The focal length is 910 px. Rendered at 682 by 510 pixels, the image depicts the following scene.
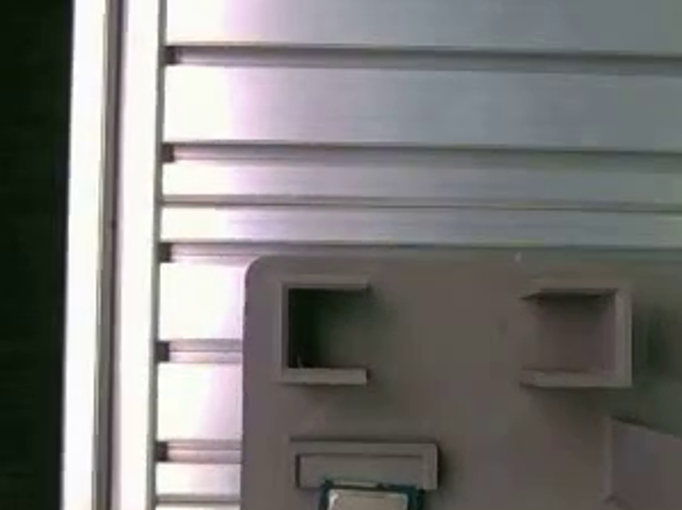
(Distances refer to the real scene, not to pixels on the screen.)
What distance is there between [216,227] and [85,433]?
0.097 m

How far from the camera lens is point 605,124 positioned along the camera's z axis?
0.370m

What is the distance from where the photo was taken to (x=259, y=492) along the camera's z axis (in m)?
0.350

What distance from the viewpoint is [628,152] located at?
36.9 centimetres

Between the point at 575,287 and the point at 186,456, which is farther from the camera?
the point at 186,456

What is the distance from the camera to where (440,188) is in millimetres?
368

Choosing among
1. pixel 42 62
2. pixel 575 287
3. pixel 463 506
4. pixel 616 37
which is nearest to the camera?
pixel 575 287

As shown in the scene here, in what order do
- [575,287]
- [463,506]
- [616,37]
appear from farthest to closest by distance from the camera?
[616,37]
[463,506]
[575,287]

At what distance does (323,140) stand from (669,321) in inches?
6.16

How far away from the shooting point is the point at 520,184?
368 millimetres

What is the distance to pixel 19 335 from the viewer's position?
1.217 metres

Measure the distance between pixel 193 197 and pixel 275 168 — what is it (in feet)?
0.116

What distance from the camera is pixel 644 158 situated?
1.210 ft

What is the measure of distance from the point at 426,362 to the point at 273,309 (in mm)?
72

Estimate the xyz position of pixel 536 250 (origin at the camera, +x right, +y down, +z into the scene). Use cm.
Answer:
(8.0, -0.2, 36.6)

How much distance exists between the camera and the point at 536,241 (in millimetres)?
366

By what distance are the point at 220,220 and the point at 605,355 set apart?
0.159m

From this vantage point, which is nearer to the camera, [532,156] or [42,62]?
[532,156]

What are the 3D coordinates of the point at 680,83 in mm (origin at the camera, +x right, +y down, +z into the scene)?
(140, -70, 371)

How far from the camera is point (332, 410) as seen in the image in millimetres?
354

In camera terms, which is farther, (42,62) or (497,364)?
(42,62)

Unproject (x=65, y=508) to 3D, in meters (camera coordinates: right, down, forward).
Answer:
(-0.109, 0.100, 0.355)

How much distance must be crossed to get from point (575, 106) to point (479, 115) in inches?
1.56
